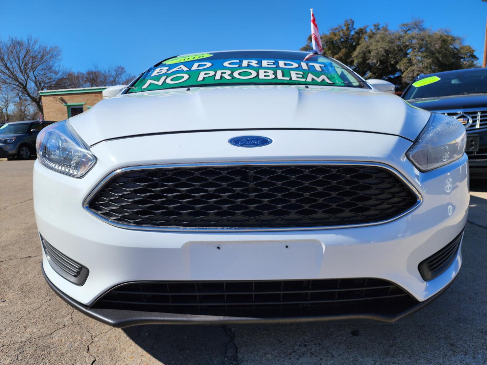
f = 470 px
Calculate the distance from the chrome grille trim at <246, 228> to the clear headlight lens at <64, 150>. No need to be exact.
0.8 m

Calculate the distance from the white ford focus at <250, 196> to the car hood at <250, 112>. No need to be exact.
0.4 m

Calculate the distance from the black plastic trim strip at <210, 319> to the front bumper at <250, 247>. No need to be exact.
0.3 m

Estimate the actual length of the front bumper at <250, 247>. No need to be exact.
1.6 m

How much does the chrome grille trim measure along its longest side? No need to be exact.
1.3 m

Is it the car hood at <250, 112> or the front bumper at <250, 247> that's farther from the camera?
the car hood

